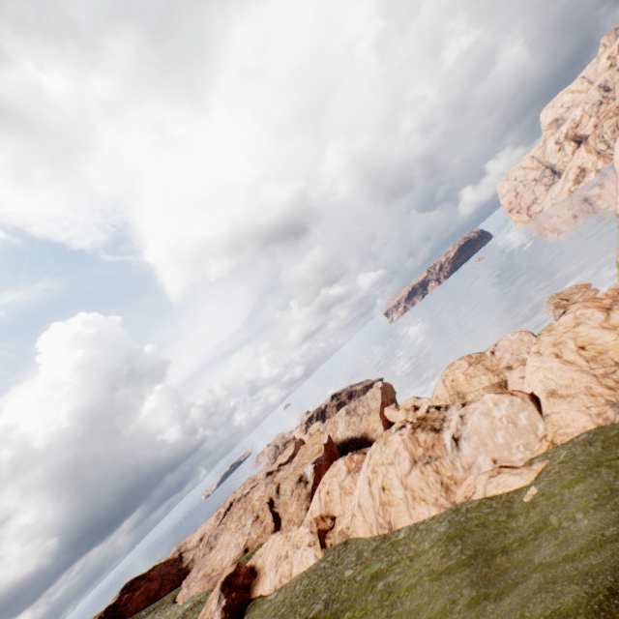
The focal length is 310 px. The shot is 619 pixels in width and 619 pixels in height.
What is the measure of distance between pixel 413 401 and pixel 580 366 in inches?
2051

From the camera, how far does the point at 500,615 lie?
8.98 m

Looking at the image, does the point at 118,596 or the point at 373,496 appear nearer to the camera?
the point at 373,496

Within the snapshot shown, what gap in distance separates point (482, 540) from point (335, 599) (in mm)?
10767

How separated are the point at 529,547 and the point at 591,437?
30.1 feet

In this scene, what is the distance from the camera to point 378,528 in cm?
2539

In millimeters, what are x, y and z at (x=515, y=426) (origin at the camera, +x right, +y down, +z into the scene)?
(14890, 8443, 22422)

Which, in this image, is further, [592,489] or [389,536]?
[389,536]

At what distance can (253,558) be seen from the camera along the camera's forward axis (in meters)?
42.3

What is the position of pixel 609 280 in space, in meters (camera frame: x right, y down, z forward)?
(55.22, -5.42, 56.91)

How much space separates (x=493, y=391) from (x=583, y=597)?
3554 centimetres

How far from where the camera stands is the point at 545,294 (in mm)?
73312

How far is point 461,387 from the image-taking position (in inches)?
1849

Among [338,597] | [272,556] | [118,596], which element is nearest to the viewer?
[338,597]

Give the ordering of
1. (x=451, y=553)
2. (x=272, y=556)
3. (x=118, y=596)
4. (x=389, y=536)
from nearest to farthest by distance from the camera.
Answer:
(x=451, y=553), (x=389, y=536), (x=272, y=556), (x=118, y=596)

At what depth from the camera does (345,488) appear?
123 ft

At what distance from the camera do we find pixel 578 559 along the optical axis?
9.02 m

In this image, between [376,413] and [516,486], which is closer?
[516,486]

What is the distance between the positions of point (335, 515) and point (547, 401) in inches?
1019

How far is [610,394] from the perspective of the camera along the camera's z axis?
18.7 metres

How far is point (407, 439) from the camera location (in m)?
26.6

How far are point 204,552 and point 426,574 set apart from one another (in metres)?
68.2

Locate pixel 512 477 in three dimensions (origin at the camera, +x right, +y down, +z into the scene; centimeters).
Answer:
(1262, 1045, 1928)
